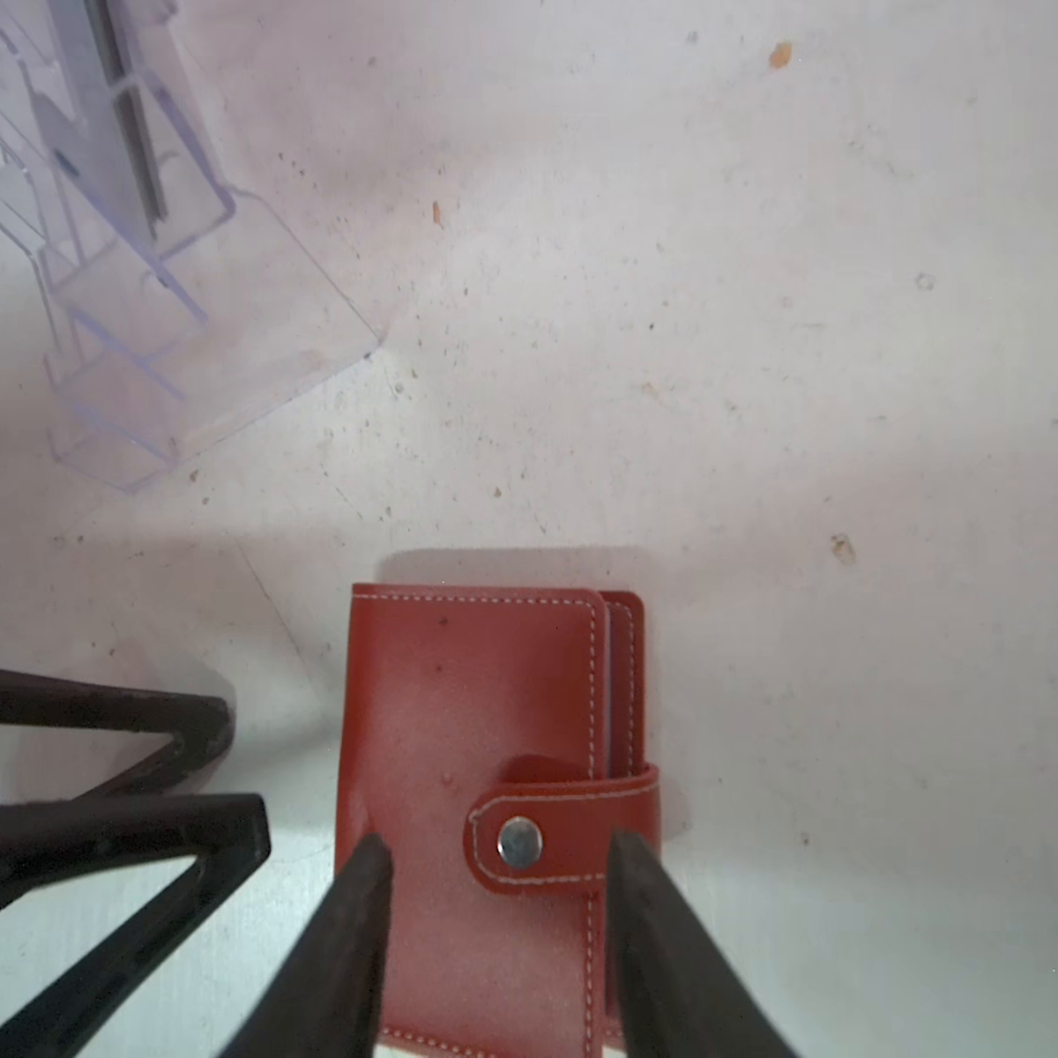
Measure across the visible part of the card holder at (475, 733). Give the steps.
Real size ~ 8.0 cm
Opposite edges: (335, 819), (659, 825)
Size in the image = sqrt((659 - 335)**2 + (825 - 819)**2) = 324 px
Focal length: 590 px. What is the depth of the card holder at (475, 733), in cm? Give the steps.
Distance from the camera = focal length * real size / size in the image = 590 * 8.0 / 324 = 14.6 cm
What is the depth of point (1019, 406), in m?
0.148
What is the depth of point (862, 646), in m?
0.148
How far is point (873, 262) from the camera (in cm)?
15.9
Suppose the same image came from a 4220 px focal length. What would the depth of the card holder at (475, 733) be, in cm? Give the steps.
Distance from the camera = focal length * real size / size in the image = 4220 * 8.0 / 324 = 104.2 cm
